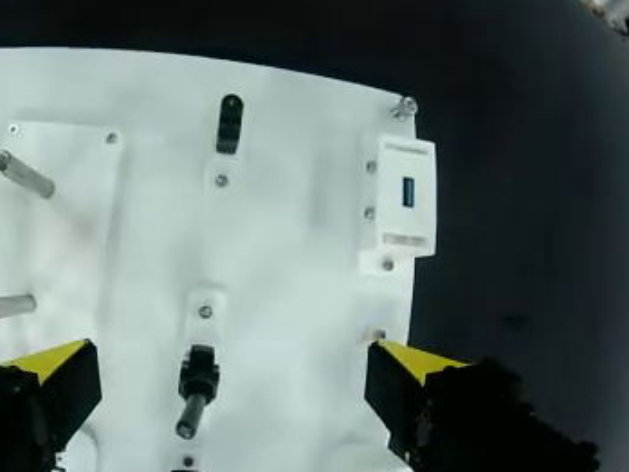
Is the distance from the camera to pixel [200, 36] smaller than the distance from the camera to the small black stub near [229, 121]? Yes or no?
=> no
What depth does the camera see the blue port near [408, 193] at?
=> That's 14.9 cm.
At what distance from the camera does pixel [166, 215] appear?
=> Pixel [166, 215] sits about 14.3 cm away.
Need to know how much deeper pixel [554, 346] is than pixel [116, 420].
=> The gap is 7.0 cm.
